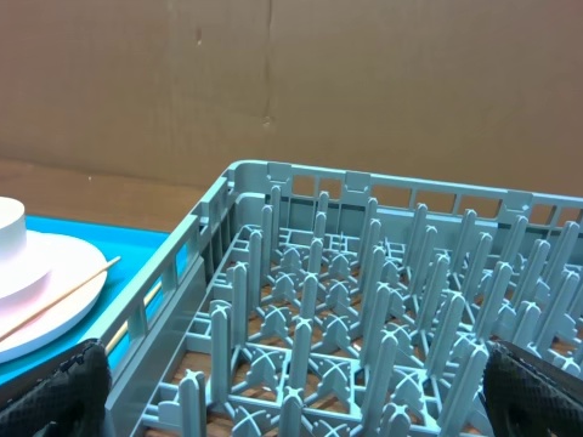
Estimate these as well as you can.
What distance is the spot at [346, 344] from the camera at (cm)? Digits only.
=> 34.0
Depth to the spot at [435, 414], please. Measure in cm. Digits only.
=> 28.1
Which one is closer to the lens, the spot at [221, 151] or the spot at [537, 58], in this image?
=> spot at [537, 58]
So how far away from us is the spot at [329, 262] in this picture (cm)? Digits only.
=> 45.7
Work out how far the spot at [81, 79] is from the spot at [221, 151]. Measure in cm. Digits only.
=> 24.6
